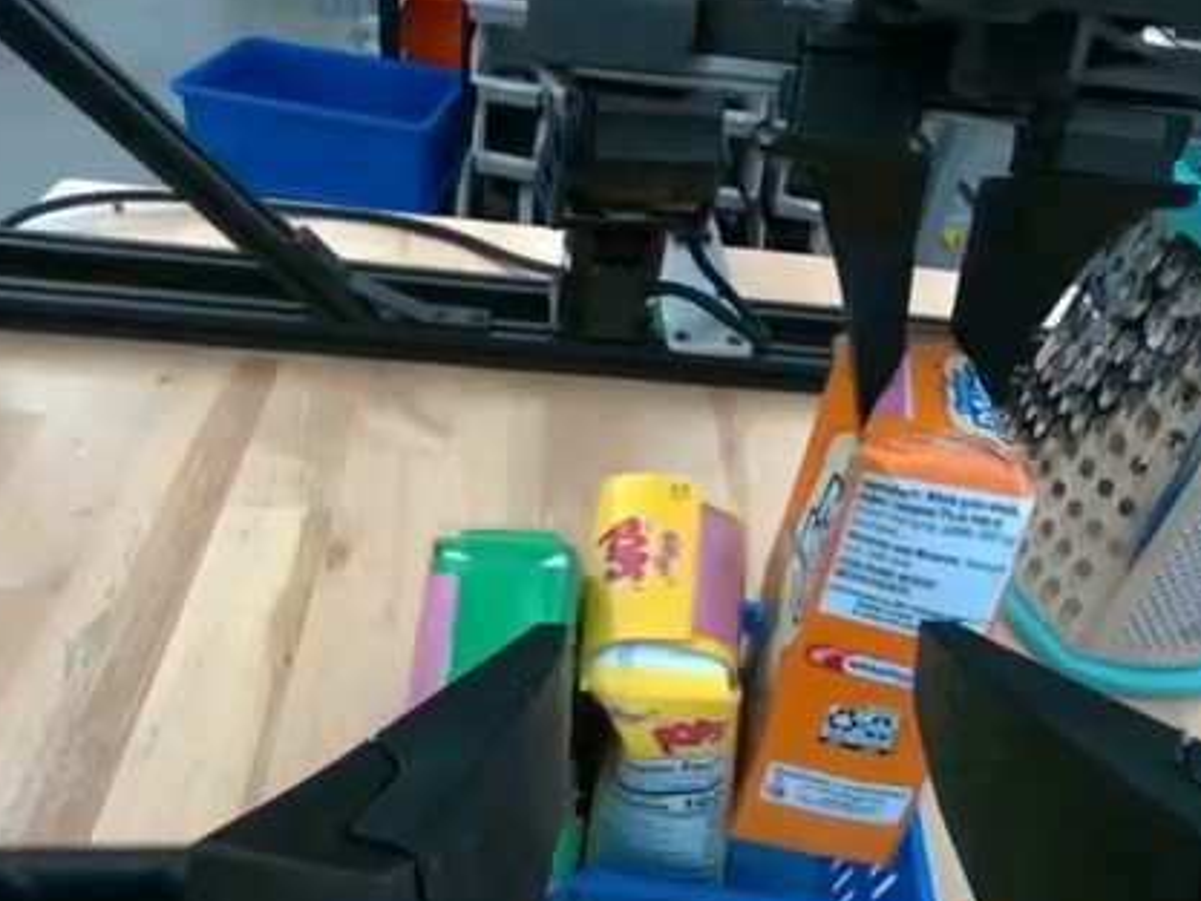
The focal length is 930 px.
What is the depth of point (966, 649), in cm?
9.5
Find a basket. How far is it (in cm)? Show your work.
Pixel: (329, 122)
Opposite edges: (182, 102), (458, 148)
Span in the image = sqrt((458 - 182)^2 + (148 - 102)^2) = 280 px
Real span: about 55.4 cm
Depth = focal length * real span / span in the image = 930 * 55.4 / 280 = 184.0 cm
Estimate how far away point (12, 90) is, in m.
2.593
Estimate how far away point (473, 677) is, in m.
0.087
